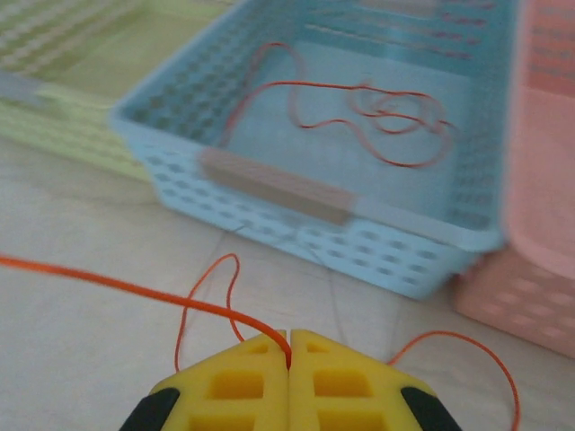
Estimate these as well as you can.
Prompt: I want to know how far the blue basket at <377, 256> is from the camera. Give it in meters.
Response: 0.191 m

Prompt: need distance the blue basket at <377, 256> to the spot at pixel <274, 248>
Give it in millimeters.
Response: 75 mm

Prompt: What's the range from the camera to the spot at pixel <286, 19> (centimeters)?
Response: 35.9 cm

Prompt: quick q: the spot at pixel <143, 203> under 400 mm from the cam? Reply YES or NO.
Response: YES

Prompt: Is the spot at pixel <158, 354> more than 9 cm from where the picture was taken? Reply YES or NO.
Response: YES

